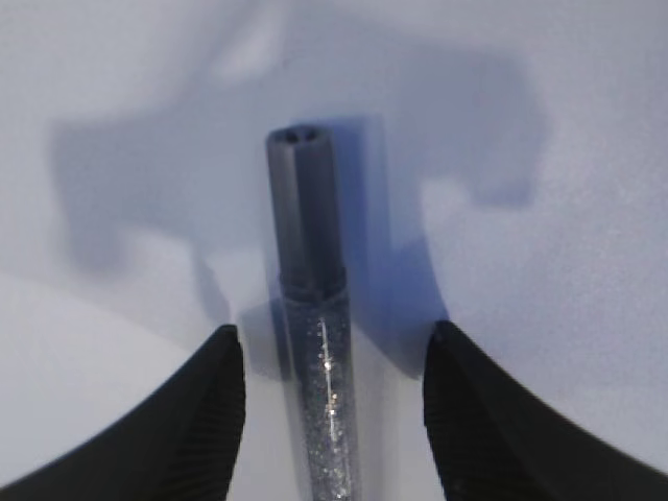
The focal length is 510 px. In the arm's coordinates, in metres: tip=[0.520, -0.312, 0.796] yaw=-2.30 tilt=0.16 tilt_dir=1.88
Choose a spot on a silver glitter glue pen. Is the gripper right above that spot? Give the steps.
Silver glitter glue pen: at (300, 151)
Going straight down, the gripper lands at: (331, 337)
Gap right in the picture: about -0.006 m
Gap up in the picture: about 0.050 m
Picture right, in the arm's axes = (cos(yaw), sin(yaw)) = (cos(-2.30), sin(-2.30)) = (-0.666, -0.746)
Picture up, in the arm's axes = (-sin(yaw), cos(yaw)) = (0.746, -0.666)
Move = gap right * picture right + gap up * picture up = -0.006 * (-0.666, -0.746) + 0.050 * (0.746, -0.666) = (0.041, -0.029) m
New position = tip + move = (0.520, -0.312) + (0.041, -0.029) = (0.561, -0.341) m
Length of the move = sqrt(0.041^2 + (-0.029)^2) = 0.050 m
Lined up (within 0.02 m)? 0.050 >= 0.02, so no
